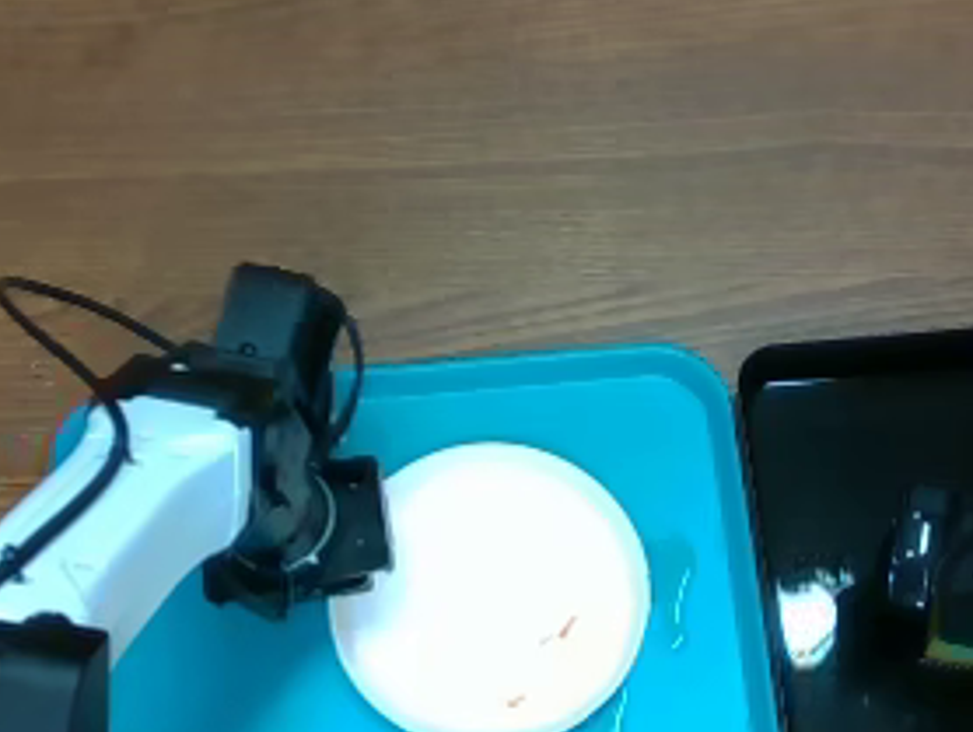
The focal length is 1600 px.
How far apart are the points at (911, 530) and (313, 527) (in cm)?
30.9
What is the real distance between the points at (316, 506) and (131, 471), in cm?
20.5
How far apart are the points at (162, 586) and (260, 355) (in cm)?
17.3
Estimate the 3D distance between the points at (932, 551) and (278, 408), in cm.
35.7
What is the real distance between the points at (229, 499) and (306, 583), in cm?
19.6
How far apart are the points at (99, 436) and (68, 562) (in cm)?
10.2
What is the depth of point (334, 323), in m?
0.779
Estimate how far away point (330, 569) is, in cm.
83.2
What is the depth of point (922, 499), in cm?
83.5
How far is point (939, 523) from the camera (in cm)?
83.4
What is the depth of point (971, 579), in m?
0.811
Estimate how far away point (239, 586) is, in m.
0.838
